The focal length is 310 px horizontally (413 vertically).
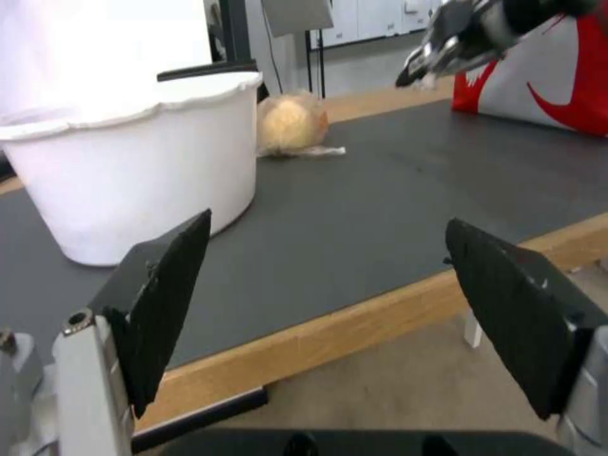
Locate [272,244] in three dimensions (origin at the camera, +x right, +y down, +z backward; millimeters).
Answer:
(-26, 9, -258)

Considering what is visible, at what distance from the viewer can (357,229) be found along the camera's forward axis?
262mm

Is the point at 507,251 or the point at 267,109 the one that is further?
the point at 267,109

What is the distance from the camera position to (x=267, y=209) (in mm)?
309

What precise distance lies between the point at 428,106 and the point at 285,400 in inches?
35.45

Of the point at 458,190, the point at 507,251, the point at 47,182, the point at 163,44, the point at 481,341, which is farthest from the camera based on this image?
the point at 481,341

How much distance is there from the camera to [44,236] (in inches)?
12.06

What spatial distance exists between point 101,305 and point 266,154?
35.7cm

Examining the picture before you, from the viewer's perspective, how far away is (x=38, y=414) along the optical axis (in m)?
0.069

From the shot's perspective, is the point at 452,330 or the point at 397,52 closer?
the point at 452,330

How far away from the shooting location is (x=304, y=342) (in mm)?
186

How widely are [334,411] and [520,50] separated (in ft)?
3.191

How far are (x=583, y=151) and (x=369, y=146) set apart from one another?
9.31 inches

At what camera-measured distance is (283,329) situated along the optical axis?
0.185 metres

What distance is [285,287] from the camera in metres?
0.212

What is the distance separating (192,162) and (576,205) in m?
0.310

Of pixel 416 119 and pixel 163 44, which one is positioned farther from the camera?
pixel 163 44

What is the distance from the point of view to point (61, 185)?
0.212 m

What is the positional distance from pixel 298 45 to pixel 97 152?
296.7 centimetres

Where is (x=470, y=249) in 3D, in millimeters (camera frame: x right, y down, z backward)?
(58, 5, -107)

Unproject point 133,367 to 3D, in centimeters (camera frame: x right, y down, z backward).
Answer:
(-4.3, 2.6, -7.9)

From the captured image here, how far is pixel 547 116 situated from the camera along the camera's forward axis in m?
0.391

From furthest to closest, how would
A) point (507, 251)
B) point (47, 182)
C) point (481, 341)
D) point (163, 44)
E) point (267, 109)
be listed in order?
point (481, 341) > point (163, 44) > point (267, 109) > point (47, 182) > point (507, 251)
